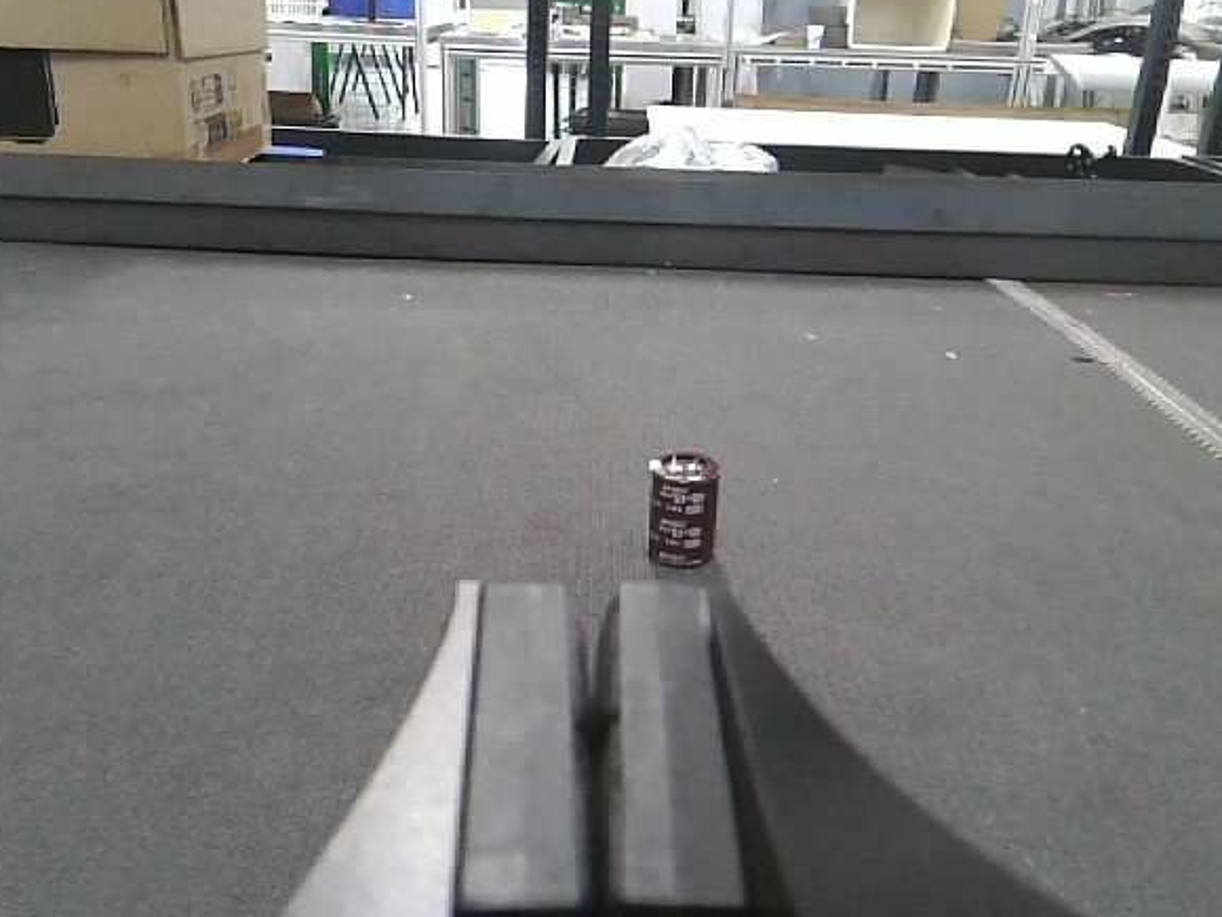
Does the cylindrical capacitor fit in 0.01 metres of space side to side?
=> Nope.
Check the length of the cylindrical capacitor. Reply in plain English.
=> Around 0.049 metres long.
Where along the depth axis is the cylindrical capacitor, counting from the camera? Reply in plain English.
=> Approximately 0.428 metres.
